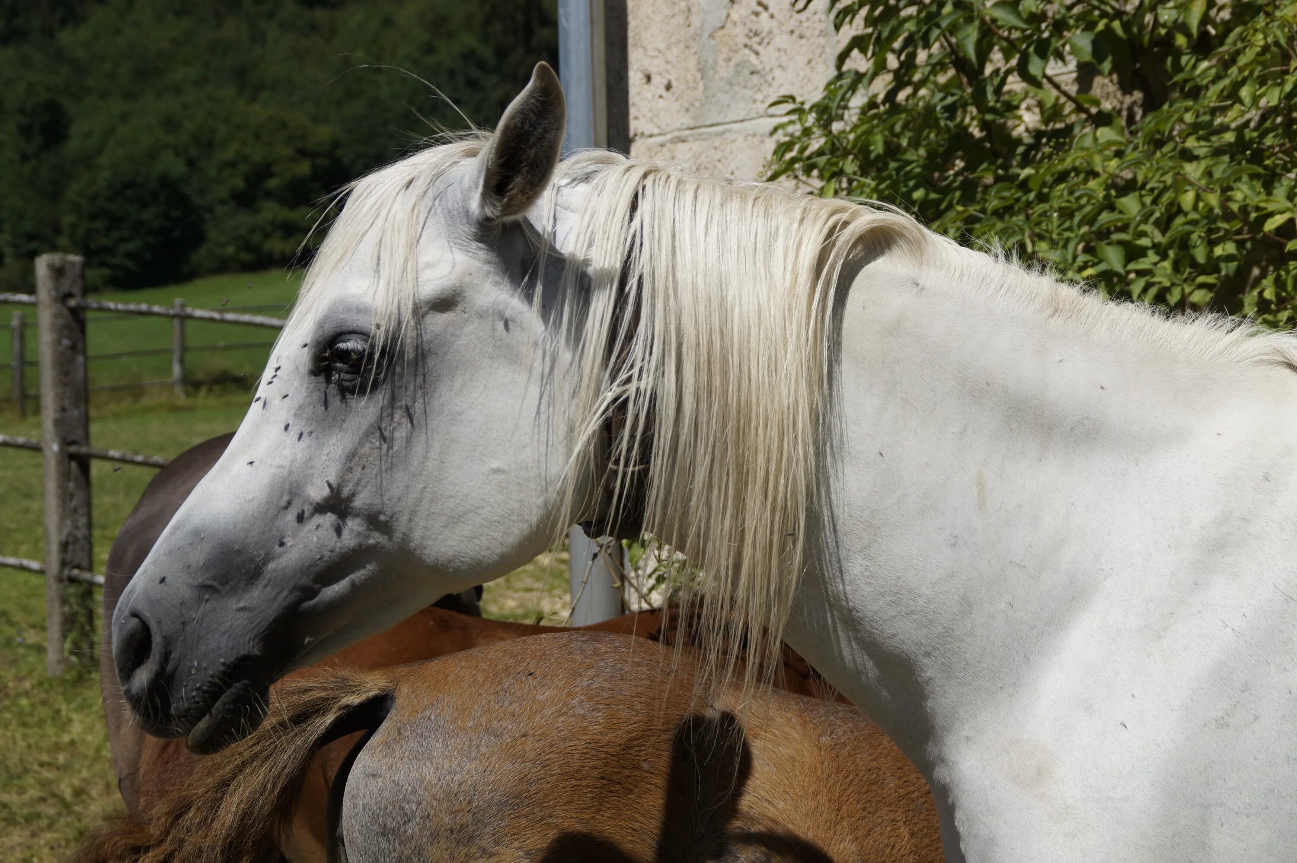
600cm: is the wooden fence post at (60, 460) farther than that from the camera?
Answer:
No.
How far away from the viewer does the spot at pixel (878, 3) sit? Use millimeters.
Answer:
2594mm.
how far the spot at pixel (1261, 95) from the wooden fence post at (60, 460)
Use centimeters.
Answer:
323.3cm.
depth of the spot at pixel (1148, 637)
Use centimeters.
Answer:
125.0cm.
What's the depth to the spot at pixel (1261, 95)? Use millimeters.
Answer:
2203mm.
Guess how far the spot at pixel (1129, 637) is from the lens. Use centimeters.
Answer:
125.5cm.
